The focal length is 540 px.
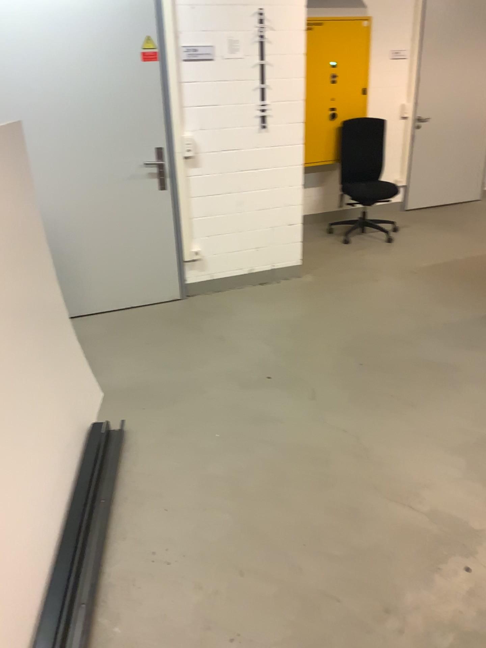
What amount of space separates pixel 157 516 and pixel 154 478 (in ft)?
0.73

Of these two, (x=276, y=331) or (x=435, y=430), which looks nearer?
(x=435, y=430)

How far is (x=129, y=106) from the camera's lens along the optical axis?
3.44 metres

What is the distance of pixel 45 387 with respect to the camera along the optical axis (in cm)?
219

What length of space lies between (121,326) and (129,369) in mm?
627

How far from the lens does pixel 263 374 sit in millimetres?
2996

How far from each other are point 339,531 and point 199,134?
2748 millimetres

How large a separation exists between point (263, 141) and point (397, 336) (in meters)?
1.69

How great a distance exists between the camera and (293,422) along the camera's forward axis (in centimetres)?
258

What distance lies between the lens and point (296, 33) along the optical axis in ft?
12.0

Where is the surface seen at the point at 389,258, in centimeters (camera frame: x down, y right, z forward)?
(-52, 132, 479)

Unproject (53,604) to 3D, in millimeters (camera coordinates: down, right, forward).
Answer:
(907, -594, 1688)

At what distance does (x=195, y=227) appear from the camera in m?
3.93

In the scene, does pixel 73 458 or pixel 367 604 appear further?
pixel 73 458

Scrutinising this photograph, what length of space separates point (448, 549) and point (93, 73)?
124 inches

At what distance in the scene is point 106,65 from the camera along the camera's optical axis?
3301 mm

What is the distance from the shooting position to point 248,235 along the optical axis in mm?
4113

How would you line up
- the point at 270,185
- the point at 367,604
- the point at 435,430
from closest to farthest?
the point at 367,604 → the point at 435,430 → the point at 270,185

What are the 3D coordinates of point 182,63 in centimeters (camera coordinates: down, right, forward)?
(-164, -39, 346)

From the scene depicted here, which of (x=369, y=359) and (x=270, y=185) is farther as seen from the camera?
(x=270, y=185)

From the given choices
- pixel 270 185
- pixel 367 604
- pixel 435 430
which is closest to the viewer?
pixel 367 604

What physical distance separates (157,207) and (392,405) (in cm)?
210

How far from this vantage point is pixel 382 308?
376 cm
